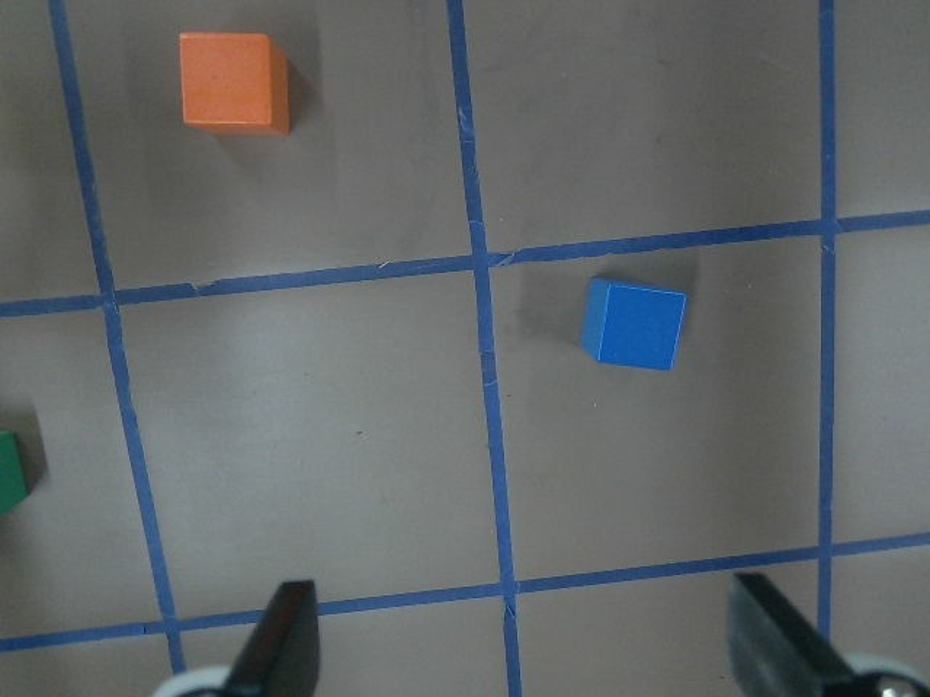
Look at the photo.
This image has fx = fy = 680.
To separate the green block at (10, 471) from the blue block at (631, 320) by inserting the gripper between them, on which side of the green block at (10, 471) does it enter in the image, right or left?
right
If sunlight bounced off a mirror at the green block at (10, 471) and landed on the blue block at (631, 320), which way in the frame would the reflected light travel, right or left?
right
